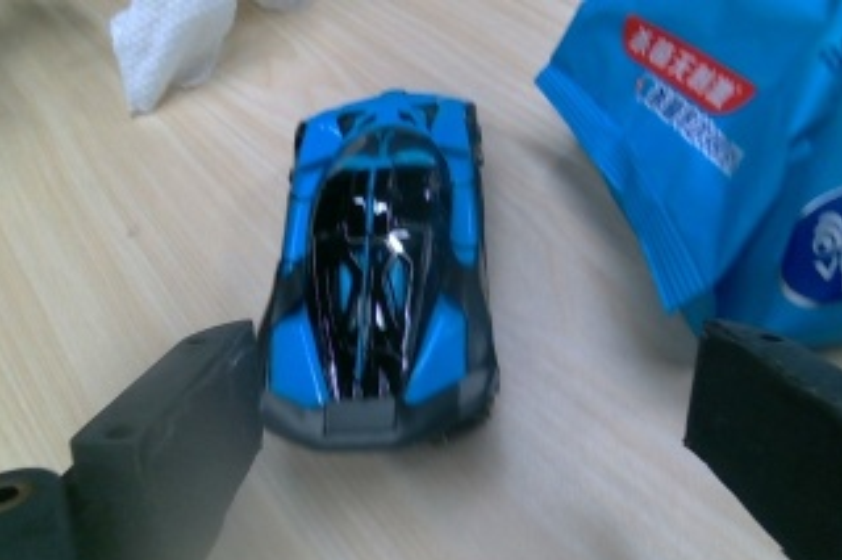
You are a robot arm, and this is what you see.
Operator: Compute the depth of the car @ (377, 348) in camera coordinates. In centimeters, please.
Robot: 14.7 centimeters
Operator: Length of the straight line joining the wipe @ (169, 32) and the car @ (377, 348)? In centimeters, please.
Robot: 20.2 centimeters
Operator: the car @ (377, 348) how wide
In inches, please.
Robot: 2.4 inches
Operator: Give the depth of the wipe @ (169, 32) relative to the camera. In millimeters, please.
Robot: 256 millimeters
